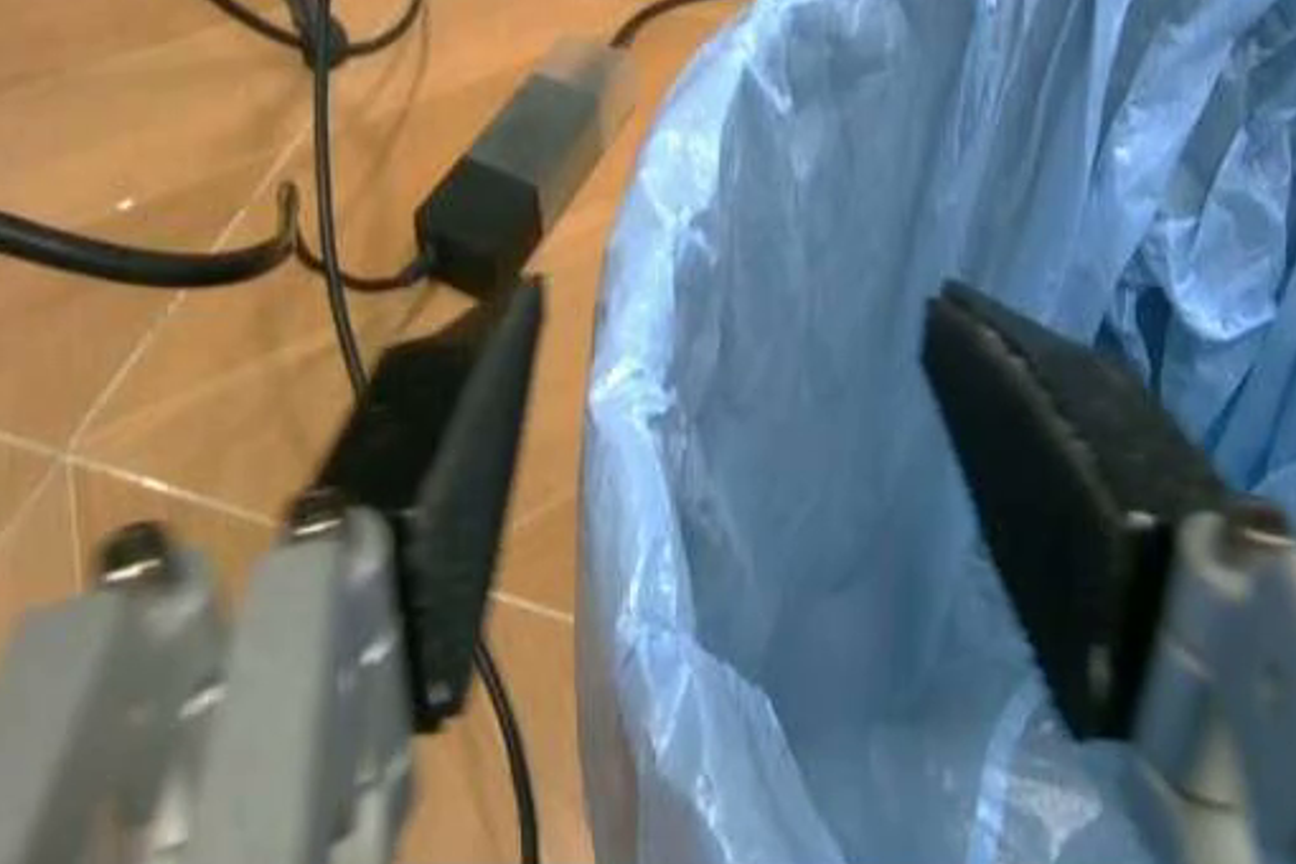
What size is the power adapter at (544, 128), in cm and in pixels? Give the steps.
True size ≈ 16.8 cm
Edge pixels: (440, 281), (601, 46)
Size in pixels = √((601 − 440)² + (281 − 46)²) = 285 px
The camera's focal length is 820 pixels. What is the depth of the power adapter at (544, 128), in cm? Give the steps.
Depth = focal length × true size / size in pixels = 820 × 16.8 / 285 = 48.3 cm
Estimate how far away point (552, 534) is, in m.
0.384
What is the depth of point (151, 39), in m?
0.598
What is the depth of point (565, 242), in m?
0.490
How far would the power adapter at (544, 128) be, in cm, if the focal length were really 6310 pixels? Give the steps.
Depth = focal length × true size / size in pixels = 6310 × 16.8 / 285 = 372.0 cm
